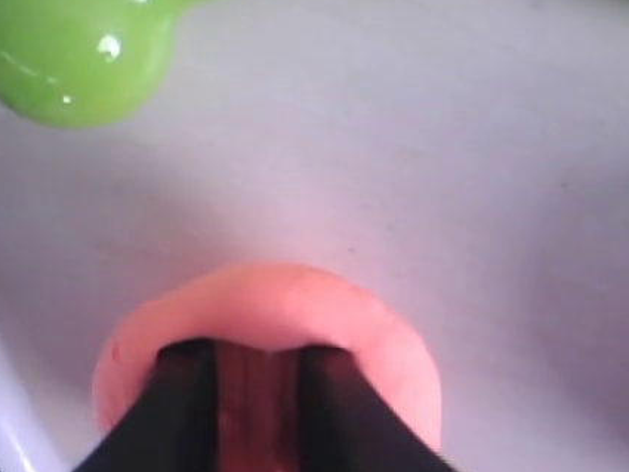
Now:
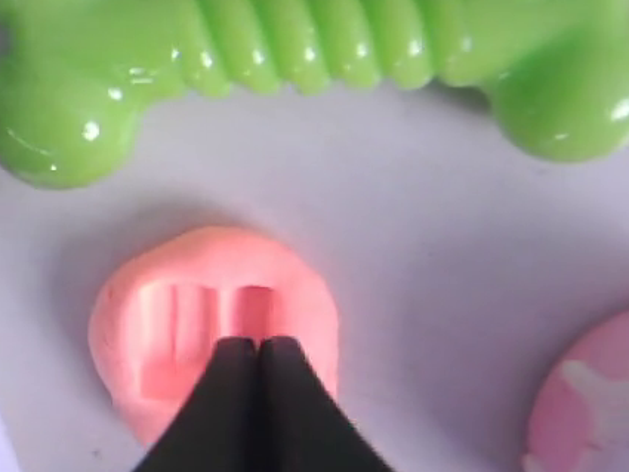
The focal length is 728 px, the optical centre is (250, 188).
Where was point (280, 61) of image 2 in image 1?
out of view
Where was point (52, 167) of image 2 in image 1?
[65, 99]
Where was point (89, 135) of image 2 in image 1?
[108, 53]
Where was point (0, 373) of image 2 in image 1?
[30, 351]
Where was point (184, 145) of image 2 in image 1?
[236, 65]
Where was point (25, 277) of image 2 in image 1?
[51, 238]
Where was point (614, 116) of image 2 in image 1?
out of view
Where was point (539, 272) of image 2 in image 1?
out of view
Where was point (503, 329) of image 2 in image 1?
out of view
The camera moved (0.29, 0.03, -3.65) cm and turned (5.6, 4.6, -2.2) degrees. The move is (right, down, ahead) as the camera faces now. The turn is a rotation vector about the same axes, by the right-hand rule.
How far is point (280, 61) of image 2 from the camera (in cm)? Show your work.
Match in image 1: out of view, so can't triangulate
Estimated depth ≈ 14.0 cm
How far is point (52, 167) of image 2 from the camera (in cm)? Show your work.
Match in image 1: (65, 99)
Lens distortion: small
With the camera's turn undone = (65, 99) rotated by (-5.6, -4.6, 2.2) degrees = (5, 161)
Parallax in x = 5 - 52 = -47 px
Pixels from centre = 5 - 250 = -245 px
Depth = (focal length * move right - pixels from centre * move ahead) / parallax = (728 * 0.29 - (-245) * (-3.65)) / (-47) = (211.12 - 894.25) / (-47) = -683.13 / (-47) = 14.5 cm
